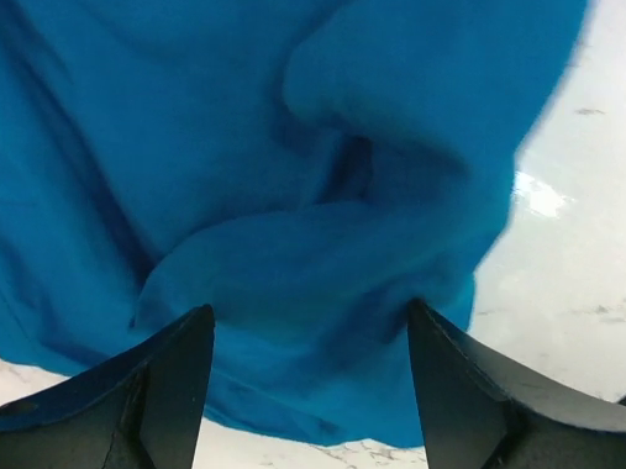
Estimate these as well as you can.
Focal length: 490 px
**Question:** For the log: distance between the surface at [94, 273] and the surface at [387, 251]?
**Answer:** 9.7 cm

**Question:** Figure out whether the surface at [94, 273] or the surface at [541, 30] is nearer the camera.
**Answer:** the surface at [541, 30]

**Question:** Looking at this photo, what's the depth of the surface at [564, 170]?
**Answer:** 14.0 cm

